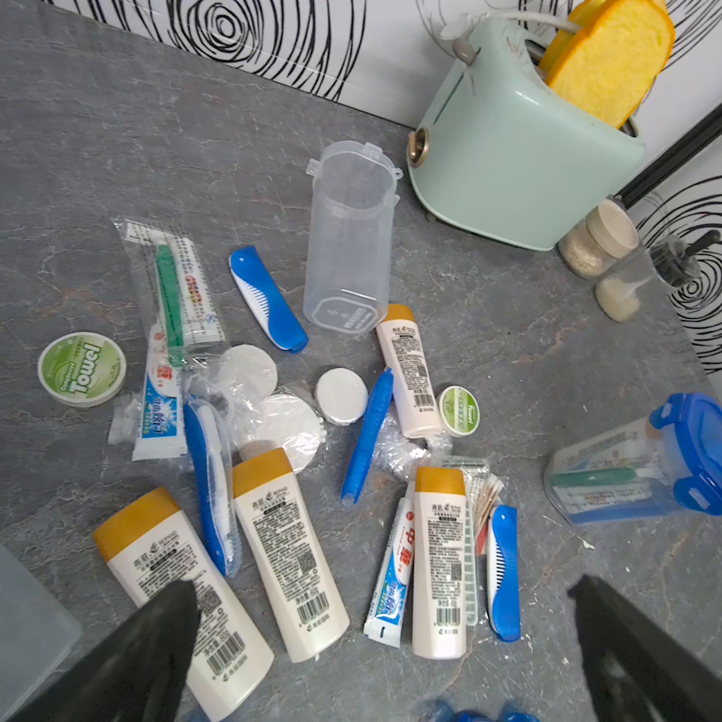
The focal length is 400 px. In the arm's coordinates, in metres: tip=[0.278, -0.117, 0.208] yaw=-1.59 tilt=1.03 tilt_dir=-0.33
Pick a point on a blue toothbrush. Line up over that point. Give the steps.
Blue toothbrush: at (264, 299)
Spot straight below the gripper: (236, 595)
Offset right in the image: about -0.011 m, after correcting for the viewing angle (in raw pixels, the point is right of the landing spot)
Offset up in the image: about 0.205 m
Image right, in the arm's axes = (cos(yaw), sin(yaw)) = (cos(-1.59), sin(-1.59)) = (-0.019, -1.000)
Image up, in the arm's axes = (-sin(yaw), cos(yaw)) = (1.000, -0.019)
Move = offset right * image right + offset up * image up = -0.011 * (-0.019, -1.000) + 0.205 * (1.000, -0.019) = (0.205, 0.007) m
New position = tip + move = (0.278, -0.117) + (0.205, 0.007) = (0.483, -0.110) m
Length of the move = sqrt(0.205^2 + 0.007^2) = 0.205 m
Already lined up (within 0.02 m)? 0.205 >= 0.02, so no
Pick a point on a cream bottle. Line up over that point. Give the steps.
Cream bottle: at (308, 607)
Spot straight below the gripper: (236, 595)
Offset right in the image: about 0.040 m
Offset up in the image: about -0.007 m
Image right, in the arm's axes = (cos(yaw), sin(yaw)) = (cos(-1.59), sin(-1.59)) = (-0.019, -1.000)
Image up, in the arm's axes = (-sin(yaw), cos(yaw)) = (1.000, -0.019)
Move = offset right * image right + offset up * image up = 0.040 * (-0.019, -1.000) + (-0.007) * (1.000, -0.019) = (-0.008, -0.040) m
New position = tip + move = (0.278, -0.117) + (-0.008, -0.040) = (0.270, -0.157) m
Length of the move = sqrt((-0.008)^2 + (-0.040)^2) = 0.041 m
Already lined up (within 0.02 m)? 0.041 >= 0.02, so no
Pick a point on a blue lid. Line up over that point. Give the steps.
Blue lid: at (721, 487)
Spot straight below the gripper: (236, 595)
Offset right in the image: about 0.288 m
Offset up in the image: about 0.060 m
Image right, in the arm's axes = (cos(yaw), sin(yaw)) = (cos(-1.59), sin(-1.59)) = (-0.019, -1.000)
Image up, in the arm's axes = (-sin(yaw), cos(yaw)) = (1.000, -0.019)
Move = offset right * image right + offset up * image up = 0.288 * (-0.019, -1.000) + 0.060 * (1.000, -0.019) = (0.055, -0.289) m
New position = tip + move = (0.278, -0.117) + (0.055, -0.289) = (0.333, -0.406) m
Length of the move = sqrt(0.055^2 + (-0.289)^2) = 0.294 m
Already lined up (within 0.02 m)? 0.294 >= 0.02, so no
